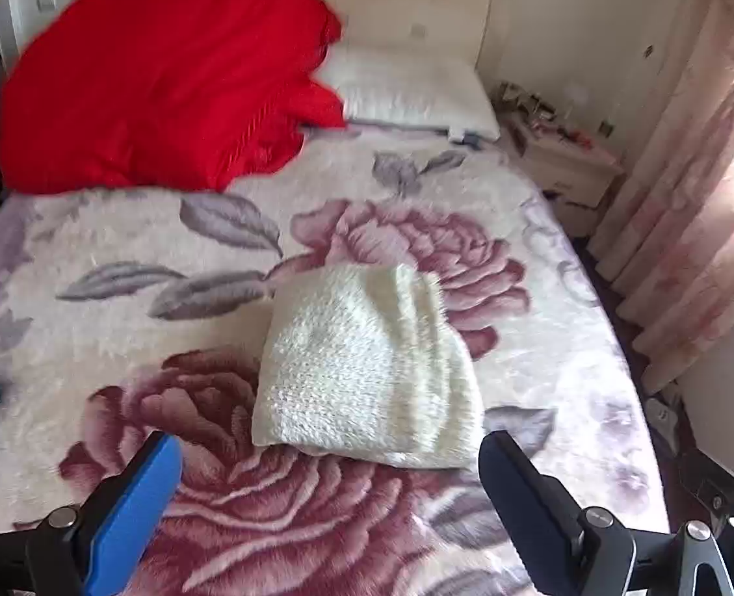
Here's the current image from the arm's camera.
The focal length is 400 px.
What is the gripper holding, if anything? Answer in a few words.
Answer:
Nothing, it is open and empty.
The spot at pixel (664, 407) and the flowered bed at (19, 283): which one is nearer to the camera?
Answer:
flowered bed at (19, 283)
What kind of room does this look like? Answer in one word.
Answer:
Bedroom
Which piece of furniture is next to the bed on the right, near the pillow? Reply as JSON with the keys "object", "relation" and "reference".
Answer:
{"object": "nightstand", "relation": "next to", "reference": "bed"}
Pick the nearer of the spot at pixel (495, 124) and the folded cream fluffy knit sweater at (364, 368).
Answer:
folded cream fluffy knit sweater at (364, 368)
